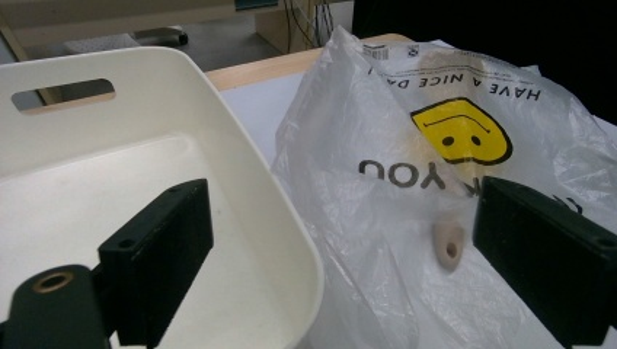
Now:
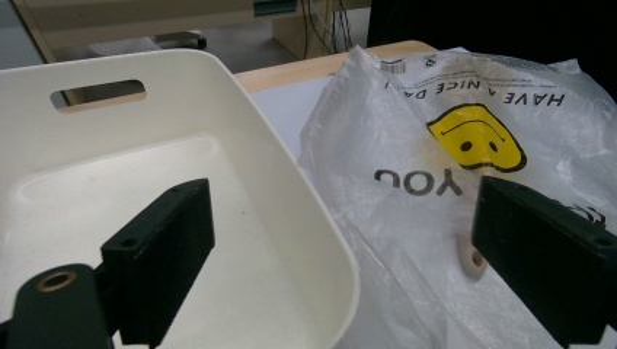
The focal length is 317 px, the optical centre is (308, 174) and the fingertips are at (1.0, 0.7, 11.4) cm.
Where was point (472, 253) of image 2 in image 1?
[446, 245]
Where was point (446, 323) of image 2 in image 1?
[421, 315]
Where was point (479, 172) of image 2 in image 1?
[461, 167]
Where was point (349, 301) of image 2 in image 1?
[314, 300]
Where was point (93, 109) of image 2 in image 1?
[60, 110]
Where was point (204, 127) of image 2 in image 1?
[178, 126]
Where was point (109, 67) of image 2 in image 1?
[73, 66]
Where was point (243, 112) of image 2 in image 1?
[215, 111]
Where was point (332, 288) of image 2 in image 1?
[303, 286]
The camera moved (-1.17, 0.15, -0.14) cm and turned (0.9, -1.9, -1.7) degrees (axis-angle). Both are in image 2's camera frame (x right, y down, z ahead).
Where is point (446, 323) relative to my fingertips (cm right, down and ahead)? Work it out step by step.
Match in image 1: (421, 315)
Lens distortion: small
Without the rotation = (421, 315) rotated by (-0.9, 1.9, 1.7) degrees = (429, 326)
Disparity in x = 429 − 446 = -17 px
Pixels from centre = 429 − 308 = 121 px
Depth = (focal length × move right − pixels from centre × move ahead) / disparity = (317 × (-1.17) − 121 × (-0.14)) / (-17) = (-370.89 − (-16.94)) / (-17) = -353.95 / (-17) = 20.8 cm
Right of the camera = (x − centre x) × depth / focal length = (446 − 308) × 20.8 / 317 = 9.1 cm
Down from the camera = (y − centre y) × depth / focal length = (323 − 174) × 20.8 / 317 = 9.8 cm
Offset = (right, down, depth) − fingertips = (9.1, 9.8, 20.8) − (1.0, 0.7, 11.4) = (8.1, 9.1, 9.4) cm
Is that point where the fingertips would close? no
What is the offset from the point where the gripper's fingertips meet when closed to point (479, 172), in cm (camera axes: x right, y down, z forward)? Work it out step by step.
Match in image 1: (461, 167)
Lens distortion: small
Without the rotation = (461, 167) rotated by (-0.9, 1.9, 1.7) degrees = (474, 177)
Disparity in x = 474 − 479 = -5 px, too small to triangulate
Estimated depth ≈ 31.3 cm
Right of the camera = (x − centre x) × depth / focal length = (479 − 308) × 31.3 / 317 = 16.9 cm
Down from the camera = (y − centre y) × depth / focal length = (172 − 174) × 31.3 / 317 = -0.2 cm
Offset = (right, down, depth) − fingertips = (16.9, -0.2, 31.3) − (1.0, 0.7, 11.4) = (15.9, -0.9, 19.9) cm
Is that point where the fingertips would close? no
